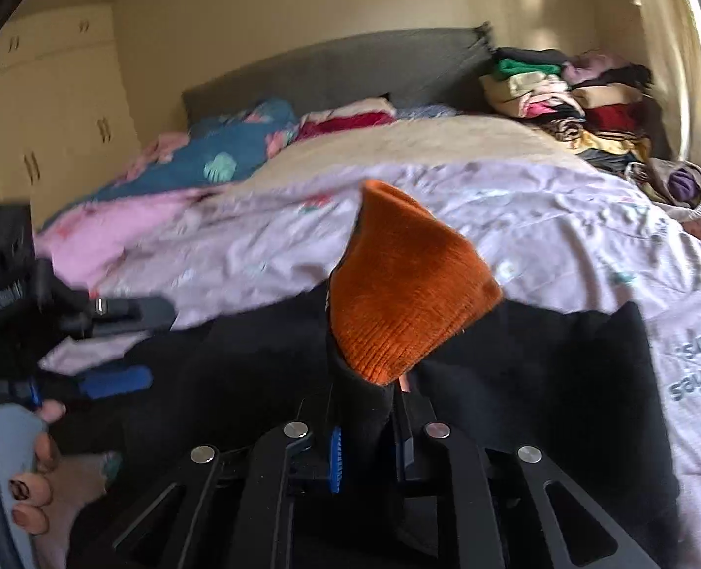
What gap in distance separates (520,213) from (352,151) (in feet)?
2.354

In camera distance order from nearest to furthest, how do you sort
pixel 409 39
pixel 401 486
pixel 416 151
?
pixel 401 486
pixel 416 151
pixel 409 39

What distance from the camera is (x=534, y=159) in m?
0.612

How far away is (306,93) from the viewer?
5.324 ft

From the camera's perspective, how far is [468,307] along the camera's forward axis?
0.075 meters

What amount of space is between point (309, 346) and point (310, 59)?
1988mm

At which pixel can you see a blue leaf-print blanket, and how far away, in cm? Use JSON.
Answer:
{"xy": [218, 165], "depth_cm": 86.7}

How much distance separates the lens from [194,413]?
19.1cm

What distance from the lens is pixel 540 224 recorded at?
0.344 meters

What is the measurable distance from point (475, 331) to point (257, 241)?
34.2 cm

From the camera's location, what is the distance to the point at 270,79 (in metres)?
1.607

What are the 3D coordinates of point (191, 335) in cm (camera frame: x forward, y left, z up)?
(27.3, 16.2, -5.0)

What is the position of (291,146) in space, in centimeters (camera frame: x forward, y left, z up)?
(131.7, 28.7, 65.8)

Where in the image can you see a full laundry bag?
(685,190)

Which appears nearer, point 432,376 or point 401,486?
point 401,486

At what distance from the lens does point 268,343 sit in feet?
0.810

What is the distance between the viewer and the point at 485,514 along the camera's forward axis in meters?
0.041

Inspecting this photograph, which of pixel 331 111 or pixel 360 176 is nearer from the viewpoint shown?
pixel 360 176

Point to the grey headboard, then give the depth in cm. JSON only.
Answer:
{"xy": [336, 72], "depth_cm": 154.4}

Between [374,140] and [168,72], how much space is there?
2.088m
